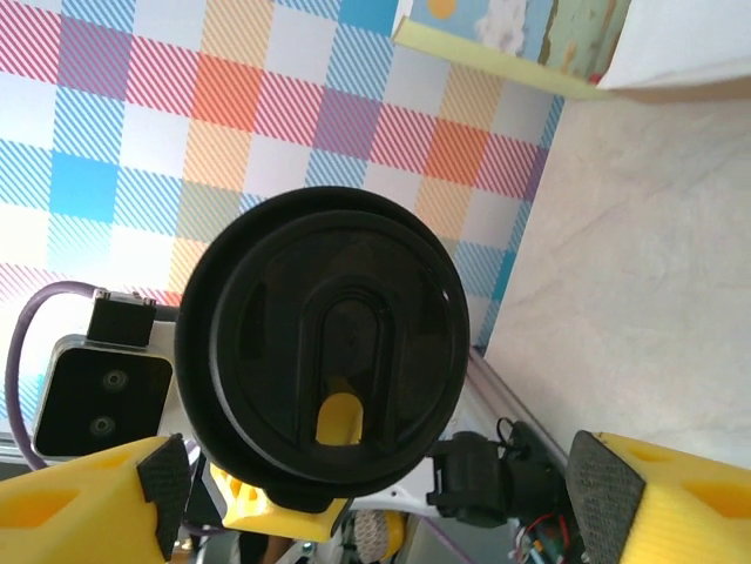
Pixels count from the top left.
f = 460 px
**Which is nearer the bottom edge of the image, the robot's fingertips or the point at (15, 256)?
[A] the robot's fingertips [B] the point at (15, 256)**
[A] the robot's fingertips

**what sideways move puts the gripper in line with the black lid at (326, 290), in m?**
Left: 0.012 m.

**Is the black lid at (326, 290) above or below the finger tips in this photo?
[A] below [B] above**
[B] above

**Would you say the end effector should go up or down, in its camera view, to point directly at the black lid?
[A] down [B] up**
[B] up

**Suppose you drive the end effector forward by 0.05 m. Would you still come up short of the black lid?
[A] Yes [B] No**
[B] No

